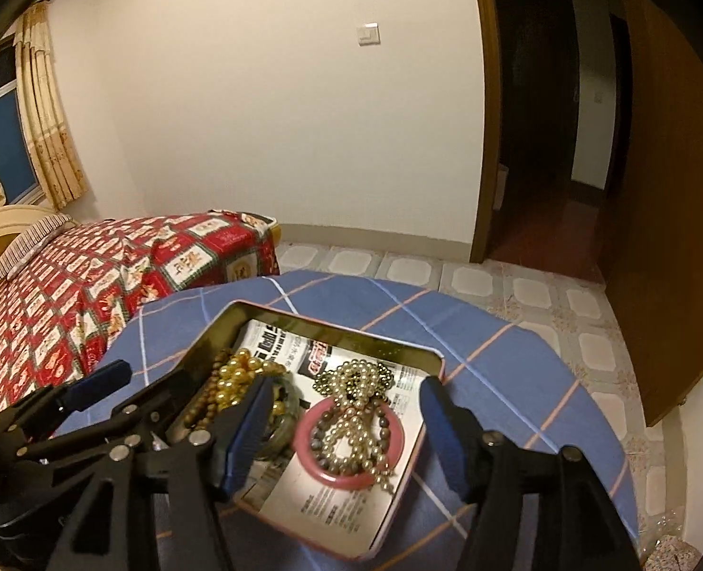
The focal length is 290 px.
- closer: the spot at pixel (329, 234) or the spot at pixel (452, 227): the spot at pixel (452, 227)
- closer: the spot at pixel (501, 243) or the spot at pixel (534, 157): the spot at pixel (501, 243)
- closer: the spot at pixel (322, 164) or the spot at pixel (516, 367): the spot at pixel (516, 367)
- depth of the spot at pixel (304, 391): 0.23 meters
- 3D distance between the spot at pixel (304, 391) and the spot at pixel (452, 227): 1.22 meters
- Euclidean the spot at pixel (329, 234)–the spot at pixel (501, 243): 0.95 meters
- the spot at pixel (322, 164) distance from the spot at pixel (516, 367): 1.26 meters
